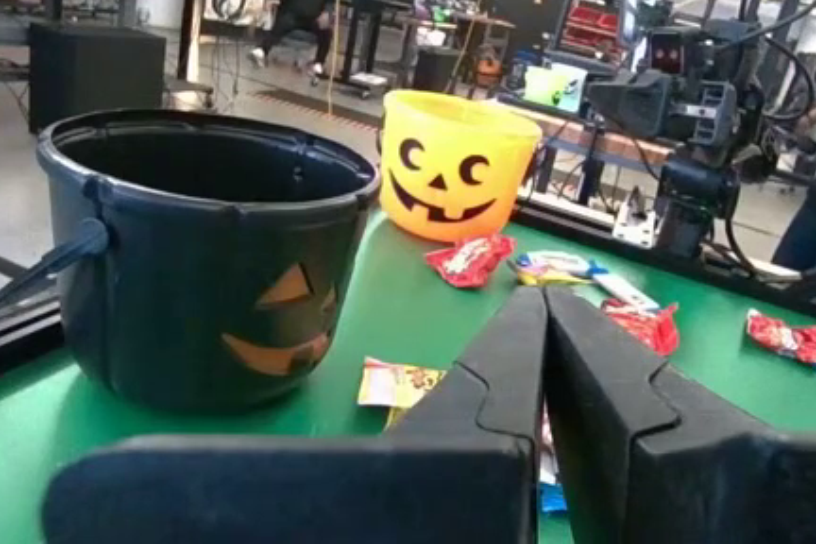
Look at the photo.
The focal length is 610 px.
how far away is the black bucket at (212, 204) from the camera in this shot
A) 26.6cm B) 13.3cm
A

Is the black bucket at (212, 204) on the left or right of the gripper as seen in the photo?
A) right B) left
B

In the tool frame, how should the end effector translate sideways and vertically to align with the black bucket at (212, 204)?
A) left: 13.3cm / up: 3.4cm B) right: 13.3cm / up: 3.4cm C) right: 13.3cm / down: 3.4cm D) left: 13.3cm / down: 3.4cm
D

